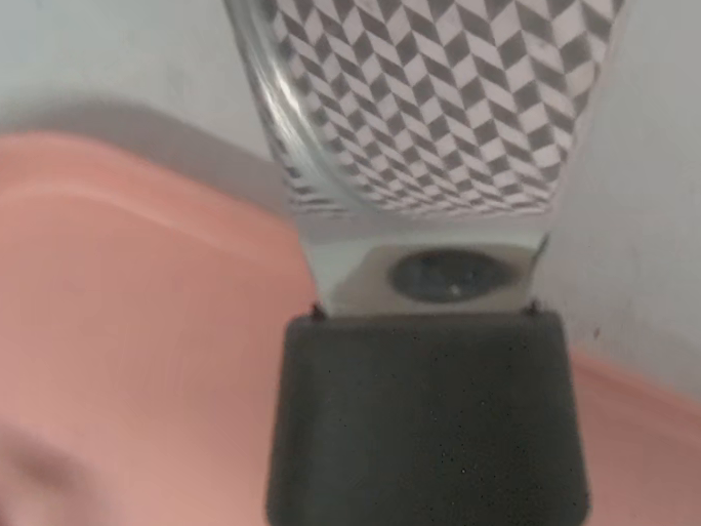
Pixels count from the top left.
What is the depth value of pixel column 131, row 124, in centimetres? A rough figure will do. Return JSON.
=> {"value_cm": 15}
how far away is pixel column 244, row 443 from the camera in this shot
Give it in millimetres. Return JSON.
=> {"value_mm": 156}
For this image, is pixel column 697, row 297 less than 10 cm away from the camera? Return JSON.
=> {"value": false}
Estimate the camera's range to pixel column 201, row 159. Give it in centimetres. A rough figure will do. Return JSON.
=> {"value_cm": 15}
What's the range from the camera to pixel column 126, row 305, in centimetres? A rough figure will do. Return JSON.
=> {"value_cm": 15}
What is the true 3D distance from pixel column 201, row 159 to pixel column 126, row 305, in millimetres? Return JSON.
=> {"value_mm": 33}
